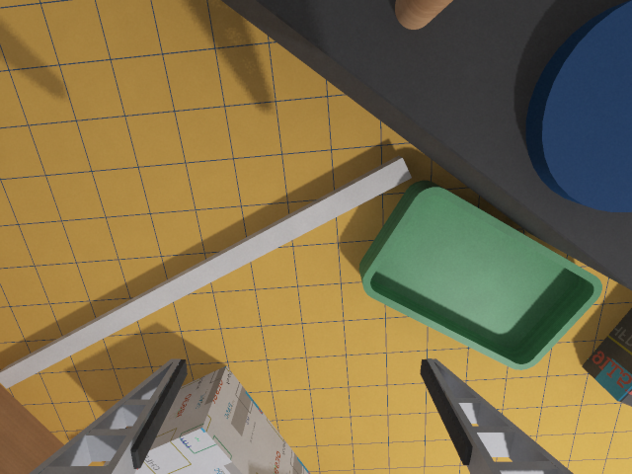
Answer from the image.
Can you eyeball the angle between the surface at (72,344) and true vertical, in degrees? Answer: 90
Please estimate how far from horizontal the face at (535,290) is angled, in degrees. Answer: 0
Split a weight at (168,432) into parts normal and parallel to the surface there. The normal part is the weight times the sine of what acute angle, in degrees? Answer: 0
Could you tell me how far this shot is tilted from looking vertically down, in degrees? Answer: 19
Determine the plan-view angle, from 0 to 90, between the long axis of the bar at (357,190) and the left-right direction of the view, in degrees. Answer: 29
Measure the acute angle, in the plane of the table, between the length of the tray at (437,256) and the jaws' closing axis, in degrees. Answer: 27
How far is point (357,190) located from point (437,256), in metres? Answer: 0.05
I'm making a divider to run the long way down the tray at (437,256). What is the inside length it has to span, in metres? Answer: 0.09
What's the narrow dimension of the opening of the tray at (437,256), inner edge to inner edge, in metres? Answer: 0.05
